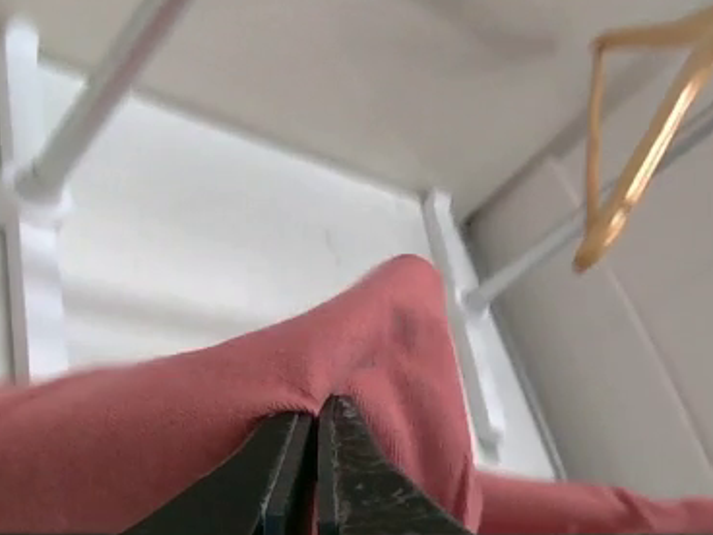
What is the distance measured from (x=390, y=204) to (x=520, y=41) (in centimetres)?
24.1

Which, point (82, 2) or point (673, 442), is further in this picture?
point (673, 442)

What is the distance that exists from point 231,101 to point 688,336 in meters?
0.562

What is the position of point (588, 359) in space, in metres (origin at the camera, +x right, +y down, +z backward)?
(0.285, 0.114, -0.932)

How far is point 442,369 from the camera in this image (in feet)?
0.500

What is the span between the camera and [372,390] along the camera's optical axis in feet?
0.470

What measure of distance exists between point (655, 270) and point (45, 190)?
67.5 cm

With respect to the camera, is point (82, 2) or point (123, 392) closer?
point (123, 392)

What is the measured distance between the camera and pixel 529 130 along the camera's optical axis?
3.232ft

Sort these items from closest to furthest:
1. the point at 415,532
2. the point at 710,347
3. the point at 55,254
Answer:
the point at 415,532 < the point at 55,254 < the point at 710,347

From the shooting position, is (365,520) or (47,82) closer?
(365,520)

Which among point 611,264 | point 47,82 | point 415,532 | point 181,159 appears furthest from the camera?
point 611,264

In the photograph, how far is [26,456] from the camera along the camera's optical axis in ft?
0.471

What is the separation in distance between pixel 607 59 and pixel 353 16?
0.339m

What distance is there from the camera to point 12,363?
0.496 meters

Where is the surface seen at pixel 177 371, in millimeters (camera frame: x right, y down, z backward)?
(-33, 19, -140)

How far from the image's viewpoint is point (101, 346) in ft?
1.813

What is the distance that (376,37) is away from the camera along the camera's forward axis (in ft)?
2.581

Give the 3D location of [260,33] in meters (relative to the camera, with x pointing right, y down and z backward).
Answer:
(-0.091, -0.221, -0.737)

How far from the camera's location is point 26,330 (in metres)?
0.495

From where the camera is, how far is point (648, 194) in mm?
919

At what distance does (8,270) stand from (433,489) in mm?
461

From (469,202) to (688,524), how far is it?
78.6 centimetres
